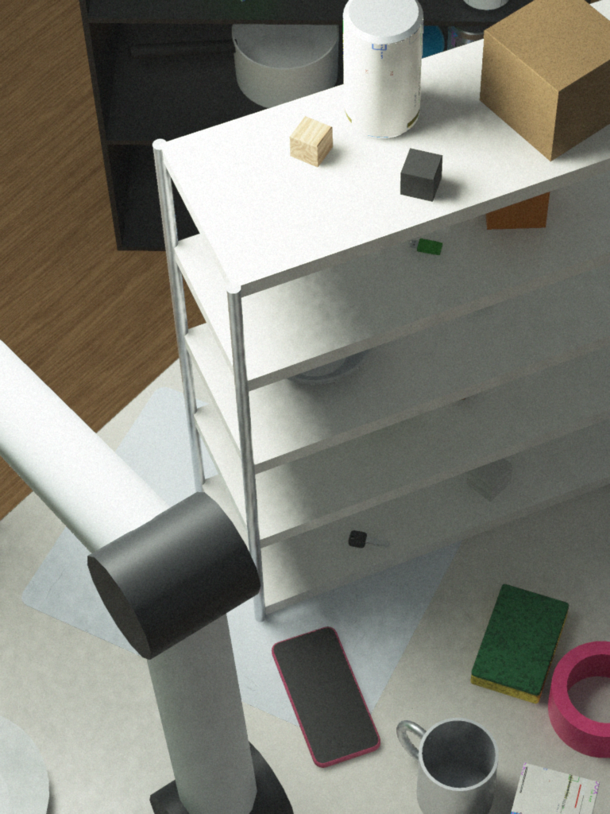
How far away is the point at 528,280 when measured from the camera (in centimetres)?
184.6

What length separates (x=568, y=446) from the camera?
7.305 feet

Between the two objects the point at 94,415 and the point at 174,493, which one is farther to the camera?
the point at 94,415

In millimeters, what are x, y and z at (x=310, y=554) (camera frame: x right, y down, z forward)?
(5, 156, 2156)

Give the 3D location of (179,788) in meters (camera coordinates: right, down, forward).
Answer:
(-0.111, 0.337, 1.802)

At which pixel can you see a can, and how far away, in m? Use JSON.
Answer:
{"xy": [382, 65], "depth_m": 1.688}

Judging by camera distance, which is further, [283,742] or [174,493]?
[174,493]

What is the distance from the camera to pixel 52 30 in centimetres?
375.9

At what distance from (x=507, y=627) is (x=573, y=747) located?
14.1cm

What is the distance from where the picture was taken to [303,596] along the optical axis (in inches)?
84.15

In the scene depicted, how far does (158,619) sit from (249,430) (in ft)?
1.16

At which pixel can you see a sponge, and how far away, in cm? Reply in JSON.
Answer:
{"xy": [519, 643], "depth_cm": 208.2}

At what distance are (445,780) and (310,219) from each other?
0.62 metres

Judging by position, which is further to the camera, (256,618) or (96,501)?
(256,618)

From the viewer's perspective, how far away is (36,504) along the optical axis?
2.22 m

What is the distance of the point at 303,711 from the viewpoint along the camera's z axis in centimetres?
206.2

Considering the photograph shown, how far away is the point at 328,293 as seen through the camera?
1842 mm

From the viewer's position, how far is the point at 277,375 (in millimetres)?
1801

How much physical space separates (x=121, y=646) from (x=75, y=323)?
1326 mm
